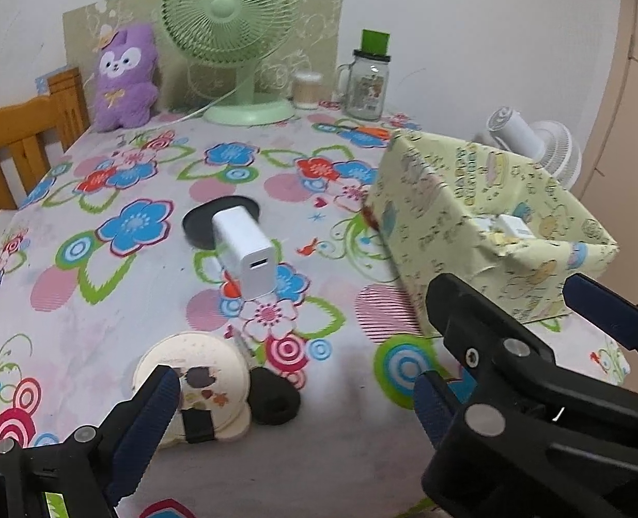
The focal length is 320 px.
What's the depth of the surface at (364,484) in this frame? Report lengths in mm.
That's 143 mm.
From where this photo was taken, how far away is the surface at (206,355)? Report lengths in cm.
Roughly 18.4 cm.
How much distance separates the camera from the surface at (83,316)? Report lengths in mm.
About 197 mm from the camera.
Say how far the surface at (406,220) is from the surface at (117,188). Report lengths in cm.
roughly 33.3 cm
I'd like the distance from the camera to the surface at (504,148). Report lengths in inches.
27.4 in.
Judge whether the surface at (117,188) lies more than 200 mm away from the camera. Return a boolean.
true
